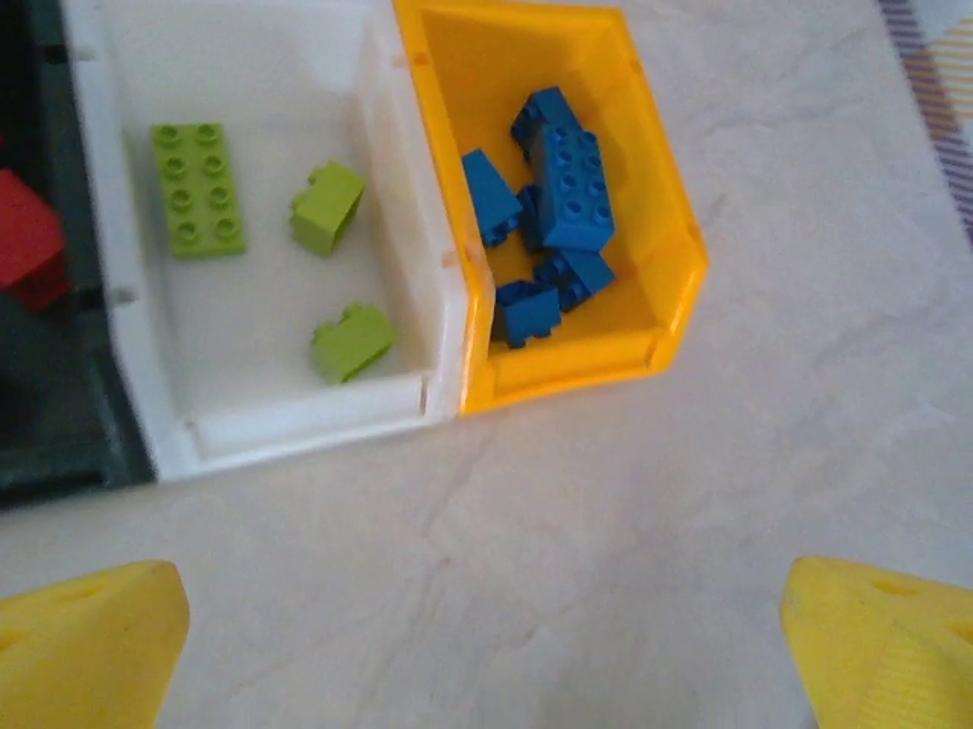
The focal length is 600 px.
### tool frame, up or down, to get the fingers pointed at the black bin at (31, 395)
The gripper should go down.

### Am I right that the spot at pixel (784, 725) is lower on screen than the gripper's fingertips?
Yes.

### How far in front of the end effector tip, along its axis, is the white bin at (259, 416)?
Still 12.8 cm.

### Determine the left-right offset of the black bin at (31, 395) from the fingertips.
My estimate is 18.2 cm to the left.

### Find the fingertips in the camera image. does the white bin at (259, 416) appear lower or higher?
The white bin at (259, 416) is higher in the camera image.

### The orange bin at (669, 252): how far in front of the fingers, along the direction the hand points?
That'd be 21.3 cm.

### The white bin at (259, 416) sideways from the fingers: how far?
Estimate: 8.4 cm to the left.

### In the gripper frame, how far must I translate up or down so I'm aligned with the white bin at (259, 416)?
Move the gripper 4.5 cm down.

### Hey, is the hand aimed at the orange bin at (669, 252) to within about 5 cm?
no

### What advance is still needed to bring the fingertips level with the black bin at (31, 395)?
Around 14.3 cm forward.

